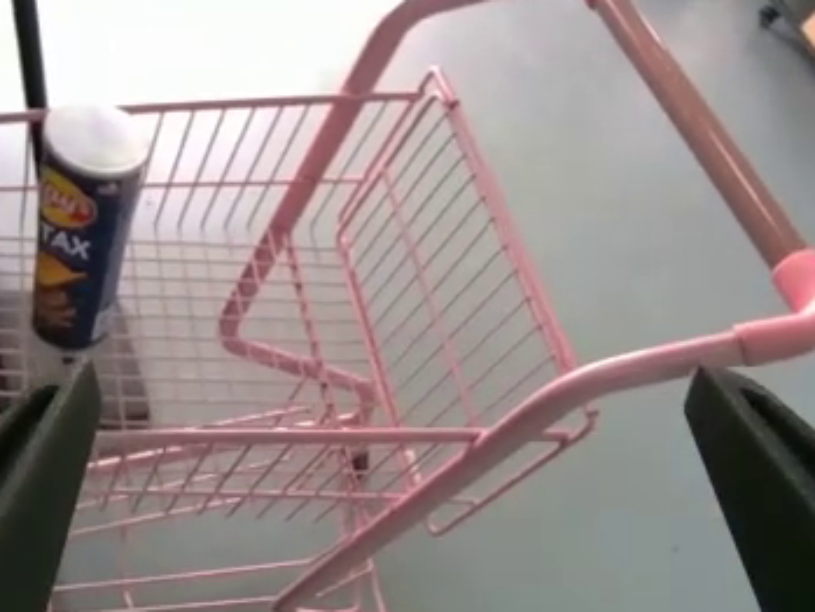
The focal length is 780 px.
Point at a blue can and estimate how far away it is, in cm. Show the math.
Location: (82, 227)
Opposite edges: (37, 225), (128, 230)
Span in pixels = √((128 − 37)² + (230 − 225)²) = 91 px
True span ≈ 6.6 cm
Depth = focal length × true span ÷ span in pixels = 780 × 6.6 ÷ 91 = 56.6 cm
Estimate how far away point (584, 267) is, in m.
1.90
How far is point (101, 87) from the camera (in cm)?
180.5
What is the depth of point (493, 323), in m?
1.64
